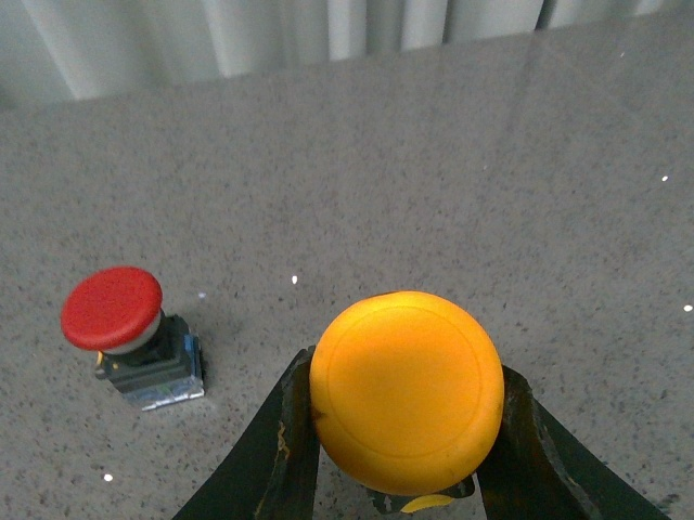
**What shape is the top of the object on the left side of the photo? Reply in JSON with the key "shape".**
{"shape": "round"}

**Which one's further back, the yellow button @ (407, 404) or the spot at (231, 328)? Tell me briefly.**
Looks like the spot at (231, 328).

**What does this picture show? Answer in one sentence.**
A gripper with dark fingers is at a yellow-orange button over a speckled grey surface, with a red button standing off to the left.

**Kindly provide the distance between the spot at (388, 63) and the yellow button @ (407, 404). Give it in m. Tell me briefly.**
Best guess: 0.446 metres.

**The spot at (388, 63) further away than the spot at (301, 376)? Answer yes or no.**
Yes.

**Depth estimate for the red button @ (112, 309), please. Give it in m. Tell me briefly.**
Depth: 0.163 metres.

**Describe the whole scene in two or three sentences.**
A speckled grey surface fills most of the view, with a pale, ridged backdrop behind it. Two dark gripper fingers reach in from the bottom on either side of a yellow-orange button. A red button on a dark base sits by itself on the left.

